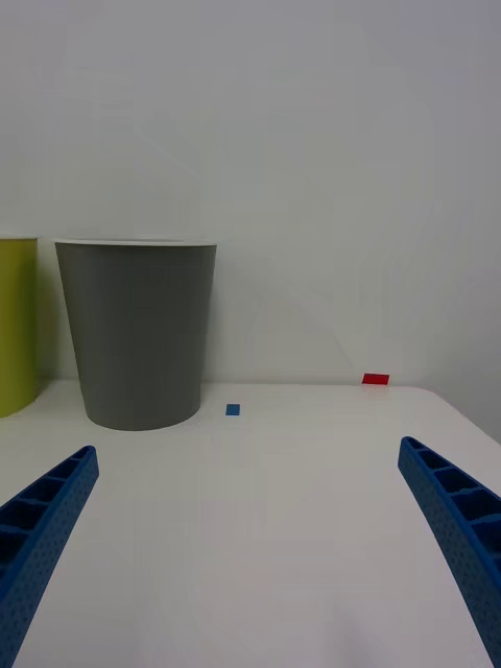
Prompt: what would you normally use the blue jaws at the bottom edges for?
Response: they're for gripping and picking things up.

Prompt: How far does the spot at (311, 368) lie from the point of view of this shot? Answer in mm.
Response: I'd say 693 millimeters.

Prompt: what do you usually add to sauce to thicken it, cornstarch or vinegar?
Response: cornstarch

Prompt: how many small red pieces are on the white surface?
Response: just one

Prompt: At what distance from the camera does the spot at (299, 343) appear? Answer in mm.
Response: 679 millimeters from the camera.

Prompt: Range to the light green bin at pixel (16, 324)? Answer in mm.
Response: It's 516 millimeters away.

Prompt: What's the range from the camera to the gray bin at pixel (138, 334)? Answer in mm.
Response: Around 471 millimeters.

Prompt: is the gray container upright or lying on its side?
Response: upright

